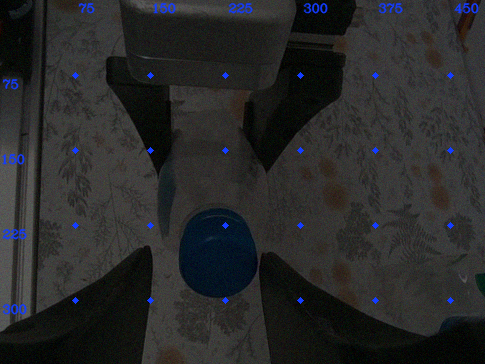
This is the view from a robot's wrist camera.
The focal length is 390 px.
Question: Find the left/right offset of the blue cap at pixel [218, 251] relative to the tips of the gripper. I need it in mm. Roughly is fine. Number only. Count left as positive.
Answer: -5

